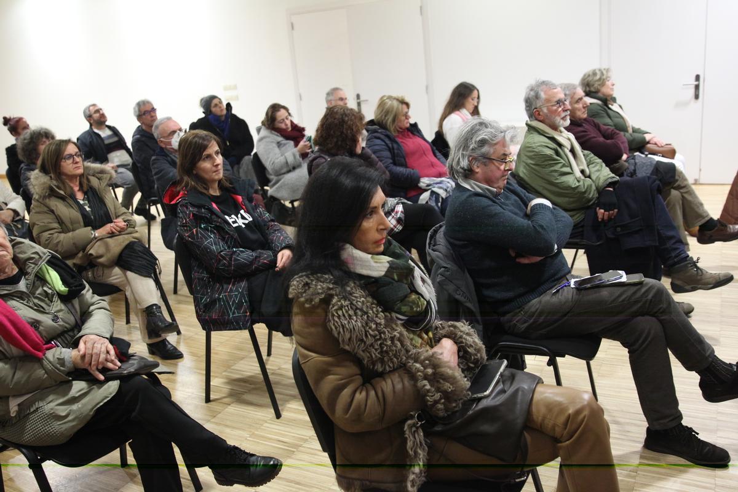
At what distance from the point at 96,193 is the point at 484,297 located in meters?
2.35

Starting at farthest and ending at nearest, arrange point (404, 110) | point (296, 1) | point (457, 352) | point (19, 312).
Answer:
1. point (296, 1)
2. point (404, 110)
3. point (19, 312)
4. point (457, 352)

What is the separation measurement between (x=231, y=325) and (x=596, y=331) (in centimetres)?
147

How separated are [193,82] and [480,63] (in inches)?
165

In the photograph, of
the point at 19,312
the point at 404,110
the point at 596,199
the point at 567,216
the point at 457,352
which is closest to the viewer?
the point at 457,352

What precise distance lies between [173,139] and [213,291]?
1.90m

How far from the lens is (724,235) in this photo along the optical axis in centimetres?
370

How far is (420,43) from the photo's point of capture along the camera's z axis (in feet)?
23.0

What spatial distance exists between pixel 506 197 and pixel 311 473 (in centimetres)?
126

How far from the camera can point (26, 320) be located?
2020 millimetres

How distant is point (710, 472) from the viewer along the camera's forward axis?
2.04m

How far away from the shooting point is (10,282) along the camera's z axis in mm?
2047

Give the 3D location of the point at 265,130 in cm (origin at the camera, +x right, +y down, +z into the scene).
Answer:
(-78, -87, 465)

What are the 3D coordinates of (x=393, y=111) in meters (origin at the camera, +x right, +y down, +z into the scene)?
(0.16, -0.88, 4.02)

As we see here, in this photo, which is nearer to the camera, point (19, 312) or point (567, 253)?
point (19, 312)

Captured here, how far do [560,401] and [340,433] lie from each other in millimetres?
544

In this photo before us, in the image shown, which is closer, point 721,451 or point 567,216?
point 721,451

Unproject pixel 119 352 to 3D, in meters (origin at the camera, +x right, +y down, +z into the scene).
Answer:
(-0.83, 0.35, 2.05)

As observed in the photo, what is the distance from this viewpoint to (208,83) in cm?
857

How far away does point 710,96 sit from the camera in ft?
18.4

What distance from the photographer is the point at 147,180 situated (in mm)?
4754

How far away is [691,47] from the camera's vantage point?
555 centimetres

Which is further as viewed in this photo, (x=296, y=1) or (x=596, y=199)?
(x=296, y=1)
